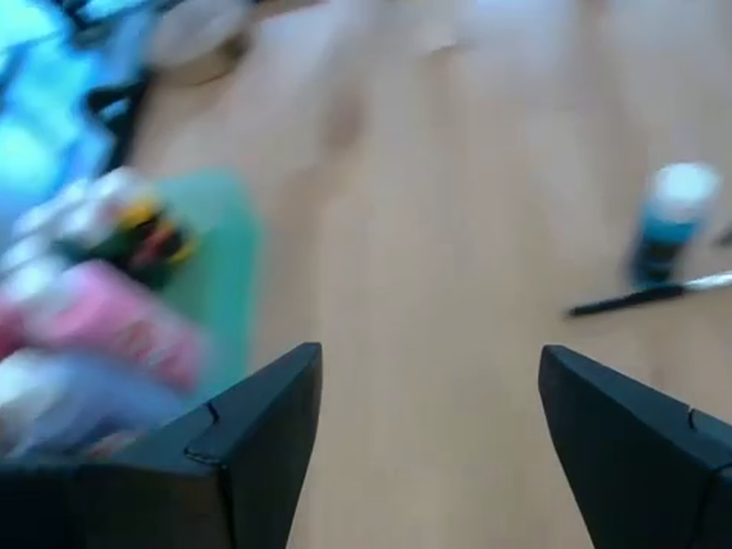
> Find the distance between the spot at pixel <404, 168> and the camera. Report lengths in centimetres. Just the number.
45.4
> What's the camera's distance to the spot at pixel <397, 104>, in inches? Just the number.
19.5
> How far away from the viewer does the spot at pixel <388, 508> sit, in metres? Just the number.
0.322
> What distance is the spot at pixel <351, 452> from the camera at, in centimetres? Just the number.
34.7
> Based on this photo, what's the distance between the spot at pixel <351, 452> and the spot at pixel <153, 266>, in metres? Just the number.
0.257
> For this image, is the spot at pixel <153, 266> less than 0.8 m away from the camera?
yes
